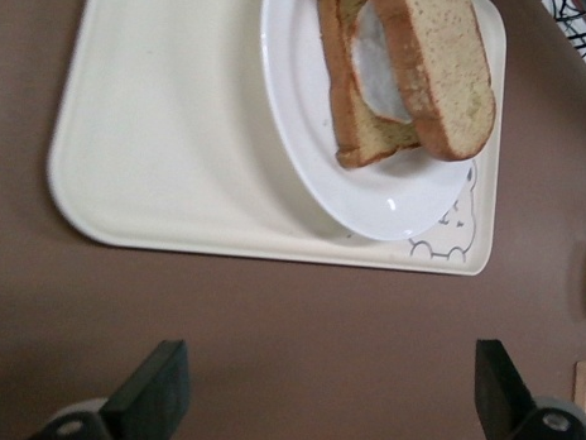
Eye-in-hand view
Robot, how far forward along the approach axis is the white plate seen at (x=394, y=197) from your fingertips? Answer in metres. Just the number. 0.192
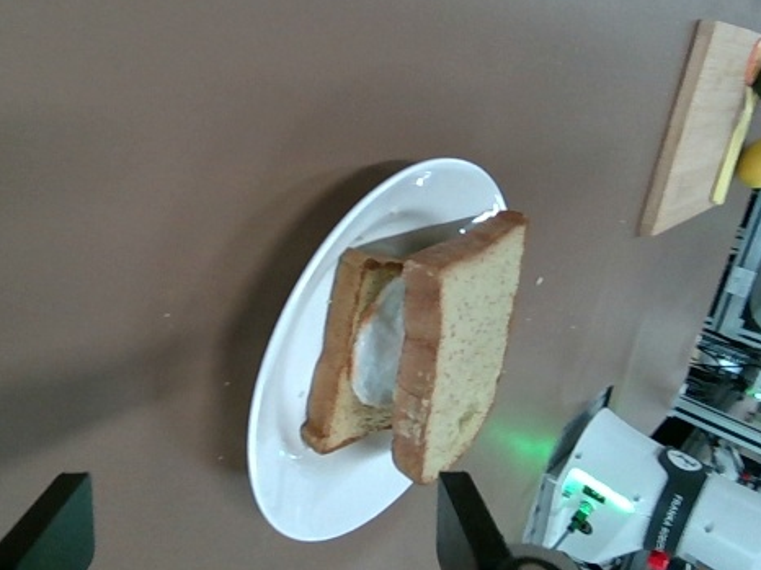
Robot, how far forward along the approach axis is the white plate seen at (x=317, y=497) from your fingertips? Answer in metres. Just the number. 0.173
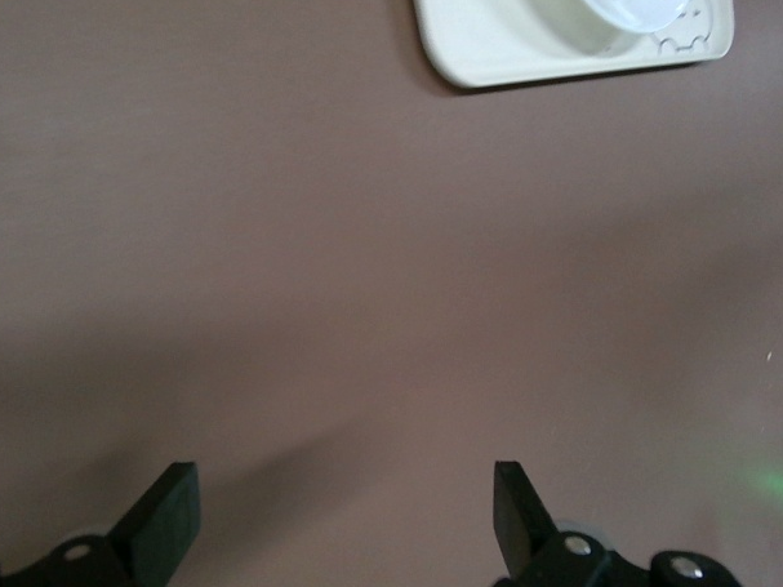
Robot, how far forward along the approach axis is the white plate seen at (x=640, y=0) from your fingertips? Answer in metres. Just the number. 0.243
